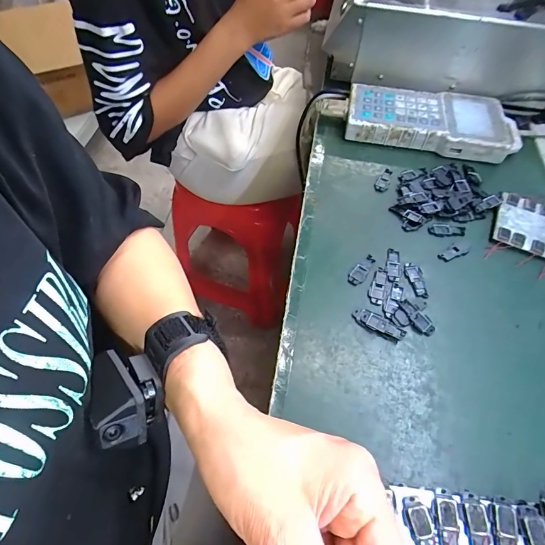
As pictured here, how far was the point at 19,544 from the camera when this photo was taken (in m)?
0.178

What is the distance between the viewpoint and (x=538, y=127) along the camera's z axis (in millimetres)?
511

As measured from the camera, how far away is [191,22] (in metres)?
0.568

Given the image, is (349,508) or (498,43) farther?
(498,43)

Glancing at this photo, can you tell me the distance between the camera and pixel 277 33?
54.2 centimetres

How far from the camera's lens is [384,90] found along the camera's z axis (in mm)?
485

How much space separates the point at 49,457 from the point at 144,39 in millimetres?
543

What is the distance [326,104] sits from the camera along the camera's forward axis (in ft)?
1.600

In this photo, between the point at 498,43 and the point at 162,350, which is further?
the point at 498,43

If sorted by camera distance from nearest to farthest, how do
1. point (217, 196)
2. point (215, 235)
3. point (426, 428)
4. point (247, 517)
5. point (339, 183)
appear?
point (247, 517) → point (426, 428) → point (339, 183) → point (217, 196) → point (215, 235)

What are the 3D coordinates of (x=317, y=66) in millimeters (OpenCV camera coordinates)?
(70, -320, 568)

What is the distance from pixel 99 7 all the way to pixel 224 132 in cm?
23.8

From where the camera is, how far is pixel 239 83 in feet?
2.172

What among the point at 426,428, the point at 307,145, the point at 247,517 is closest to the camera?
the point at 247,517

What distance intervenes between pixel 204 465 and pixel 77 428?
3.20 inches

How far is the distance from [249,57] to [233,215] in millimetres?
309

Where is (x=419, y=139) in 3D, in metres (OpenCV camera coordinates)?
(0.186, -0.168, 0.463)

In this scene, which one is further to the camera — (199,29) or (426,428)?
(199,29)

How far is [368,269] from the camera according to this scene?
1.218ft

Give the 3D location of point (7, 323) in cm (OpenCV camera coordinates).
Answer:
(-12.5, 2.4, 17.3)

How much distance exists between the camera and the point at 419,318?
1.120ft

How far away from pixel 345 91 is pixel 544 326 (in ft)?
1.246

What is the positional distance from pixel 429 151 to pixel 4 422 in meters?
0.498
